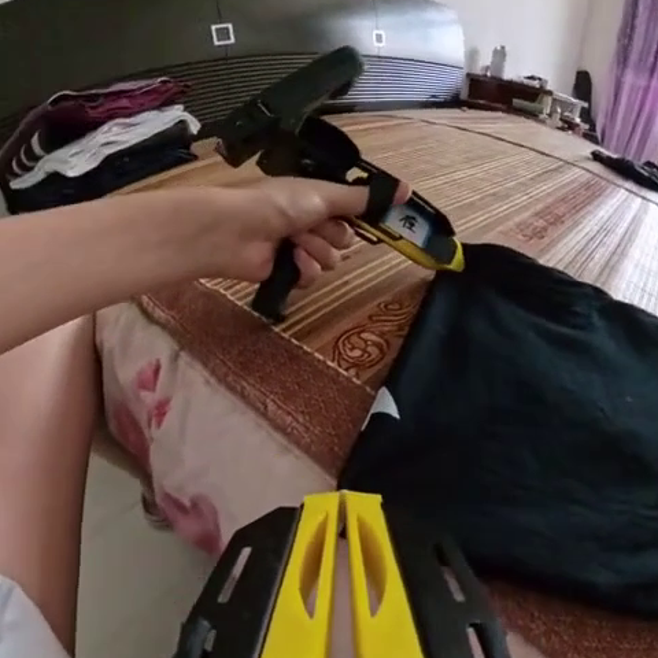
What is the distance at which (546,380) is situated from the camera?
30.5 cm

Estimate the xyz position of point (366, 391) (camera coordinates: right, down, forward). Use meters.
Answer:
(0.031, 0.050, 0.314)

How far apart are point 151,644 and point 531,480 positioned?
0.954 metres

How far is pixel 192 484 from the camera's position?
0.327m

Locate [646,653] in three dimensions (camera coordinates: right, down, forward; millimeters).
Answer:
(212, 188, 133)

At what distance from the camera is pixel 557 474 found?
0.232m

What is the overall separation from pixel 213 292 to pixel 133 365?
119 mm

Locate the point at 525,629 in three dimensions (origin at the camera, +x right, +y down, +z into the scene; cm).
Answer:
(12.3, 17.3, 16.5)

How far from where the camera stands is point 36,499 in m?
0.304

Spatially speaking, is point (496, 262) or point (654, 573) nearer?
point (654, 573)

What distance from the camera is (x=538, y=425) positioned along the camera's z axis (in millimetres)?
266

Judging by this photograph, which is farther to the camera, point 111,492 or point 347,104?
point 347,104

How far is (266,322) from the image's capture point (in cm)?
38.6

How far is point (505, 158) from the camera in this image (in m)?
1.017

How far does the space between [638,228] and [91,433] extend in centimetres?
111.6

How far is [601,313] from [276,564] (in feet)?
1.501

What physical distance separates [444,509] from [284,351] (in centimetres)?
20.0

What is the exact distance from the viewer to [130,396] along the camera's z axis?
398 millimetres

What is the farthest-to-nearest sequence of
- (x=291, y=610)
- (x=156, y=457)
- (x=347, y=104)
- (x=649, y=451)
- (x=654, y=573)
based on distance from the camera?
(x=347, y=104)
(x=156, y=457)
(x=649, y=451)
(x=654, y=573)
(x=291, y=610)

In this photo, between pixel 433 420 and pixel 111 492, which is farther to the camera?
pixel 111 492

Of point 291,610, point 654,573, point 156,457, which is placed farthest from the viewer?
point 156,457

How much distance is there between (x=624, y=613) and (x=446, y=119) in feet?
5.766

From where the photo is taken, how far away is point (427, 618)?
58 millimetres
